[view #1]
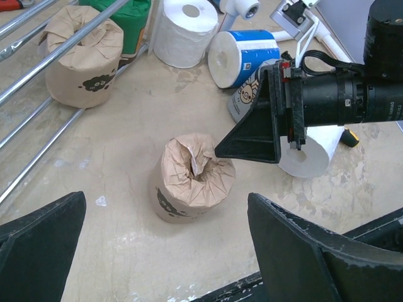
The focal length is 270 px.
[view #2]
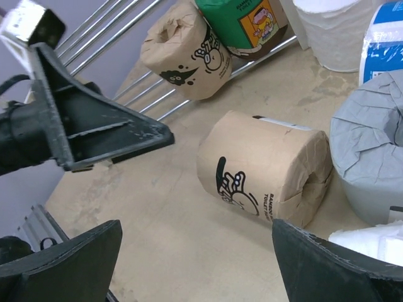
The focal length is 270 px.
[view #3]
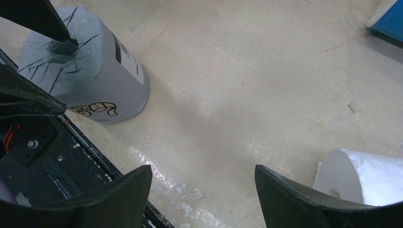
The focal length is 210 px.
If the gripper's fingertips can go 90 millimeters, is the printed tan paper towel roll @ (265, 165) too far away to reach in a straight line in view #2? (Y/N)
Y
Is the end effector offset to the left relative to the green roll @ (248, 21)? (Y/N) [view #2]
Y
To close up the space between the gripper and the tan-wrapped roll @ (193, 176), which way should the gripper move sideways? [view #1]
Right
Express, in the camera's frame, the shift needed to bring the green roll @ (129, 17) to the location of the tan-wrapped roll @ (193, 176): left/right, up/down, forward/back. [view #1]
Right: 93 millimeters / down: 238 millimeters / back: 57 millimeters
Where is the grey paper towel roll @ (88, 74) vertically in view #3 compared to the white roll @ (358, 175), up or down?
Up
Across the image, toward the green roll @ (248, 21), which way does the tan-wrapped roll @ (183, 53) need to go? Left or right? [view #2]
Right
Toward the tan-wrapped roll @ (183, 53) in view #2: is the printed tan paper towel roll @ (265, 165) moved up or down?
Up
